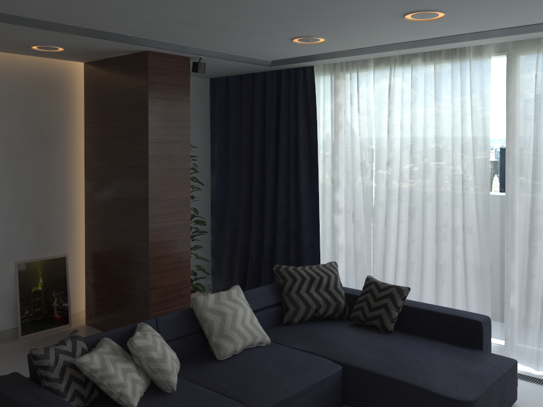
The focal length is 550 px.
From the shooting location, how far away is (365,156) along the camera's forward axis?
17.2 ft

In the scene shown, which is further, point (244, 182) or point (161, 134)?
point (244, 182)

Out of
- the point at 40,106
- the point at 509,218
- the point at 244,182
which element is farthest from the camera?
the point at 244,182

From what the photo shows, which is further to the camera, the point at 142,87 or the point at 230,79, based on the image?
the point at 230,79

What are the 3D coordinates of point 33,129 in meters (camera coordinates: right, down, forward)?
(-2.20, -0.69, 5.13)

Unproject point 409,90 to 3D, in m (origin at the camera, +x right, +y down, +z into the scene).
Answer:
(1.25, -1.02, 4.91)

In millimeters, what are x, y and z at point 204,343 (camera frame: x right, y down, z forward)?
(-468, 973, 3969)

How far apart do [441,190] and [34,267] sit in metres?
3.76

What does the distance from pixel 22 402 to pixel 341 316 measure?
2550 mm

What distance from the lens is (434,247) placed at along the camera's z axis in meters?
4.88

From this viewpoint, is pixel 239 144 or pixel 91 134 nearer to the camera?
pixel 91 134

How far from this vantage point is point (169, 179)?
488 centimetres

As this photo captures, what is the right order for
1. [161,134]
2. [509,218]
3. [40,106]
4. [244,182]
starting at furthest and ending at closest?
1. [244,182]
2. [40,106]
3. [161,134]
4. [509,218]

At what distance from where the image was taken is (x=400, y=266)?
16.8 ft

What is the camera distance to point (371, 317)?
4334 mm

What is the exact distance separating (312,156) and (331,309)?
169 centimetres

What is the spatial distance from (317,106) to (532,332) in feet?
9.19

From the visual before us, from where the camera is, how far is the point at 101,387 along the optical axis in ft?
9.98

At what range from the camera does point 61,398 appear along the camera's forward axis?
281cm

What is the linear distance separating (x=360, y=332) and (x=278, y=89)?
2782mm

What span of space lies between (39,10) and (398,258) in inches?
140

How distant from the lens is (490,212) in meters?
4.59

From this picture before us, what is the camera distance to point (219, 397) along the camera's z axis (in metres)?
3.25
